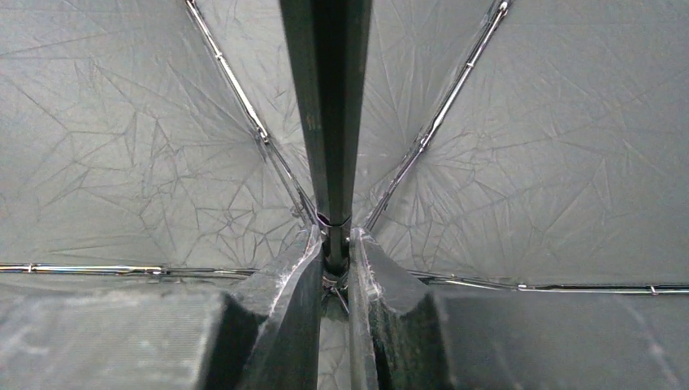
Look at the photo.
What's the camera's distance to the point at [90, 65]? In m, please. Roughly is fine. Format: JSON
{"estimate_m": 0.32}

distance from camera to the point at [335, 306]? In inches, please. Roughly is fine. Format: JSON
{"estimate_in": 9}

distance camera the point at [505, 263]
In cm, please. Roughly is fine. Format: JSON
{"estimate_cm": 22}

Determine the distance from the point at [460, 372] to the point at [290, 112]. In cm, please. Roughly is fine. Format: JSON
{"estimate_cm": 27}

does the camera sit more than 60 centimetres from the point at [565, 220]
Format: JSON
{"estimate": false}

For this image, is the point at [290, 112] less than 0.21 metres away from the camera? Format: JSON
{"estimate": false}

